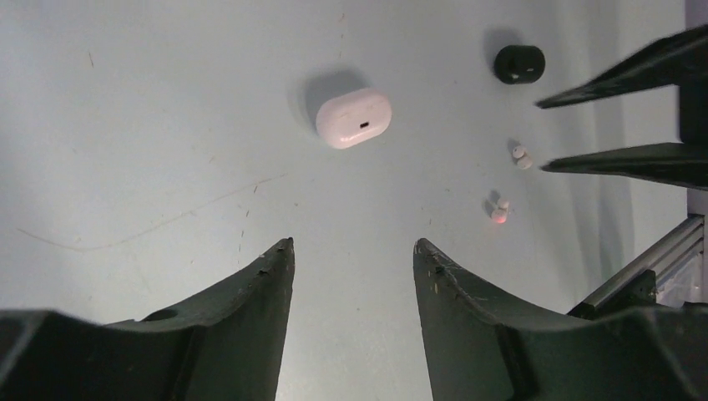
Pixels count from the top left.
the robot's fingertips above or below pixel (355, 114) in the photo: below
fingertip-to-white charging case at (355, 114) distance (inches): 6.2
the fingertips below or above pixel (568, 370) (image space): above
